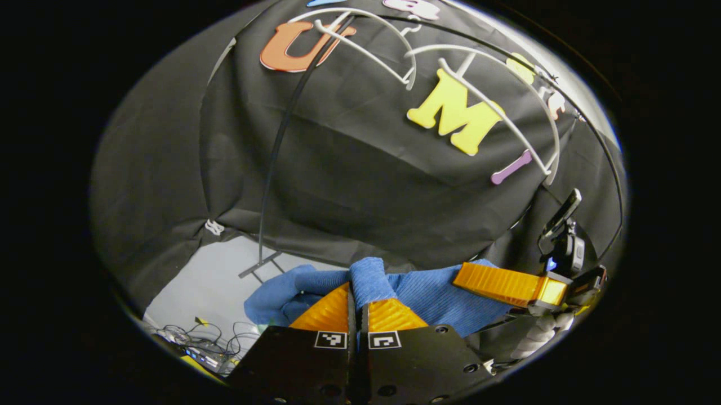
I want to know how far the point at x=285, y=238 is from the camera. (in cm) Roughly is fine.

Roughly 98 cm from the viewpoint.

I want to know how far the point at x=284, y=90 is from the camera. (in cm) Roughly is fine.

Roughly 45 cm from the viewpoint.

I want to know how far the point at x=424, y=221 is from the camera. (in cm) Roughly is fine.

Roughly 83 cm from the viewpoint.

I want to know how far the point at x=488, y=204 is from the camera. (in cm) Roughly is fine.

Roughly 73 cm from the viewpoint.

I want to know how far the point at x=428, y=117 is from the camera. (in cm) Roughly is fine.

Roughly 49 cm from the viewpoint.

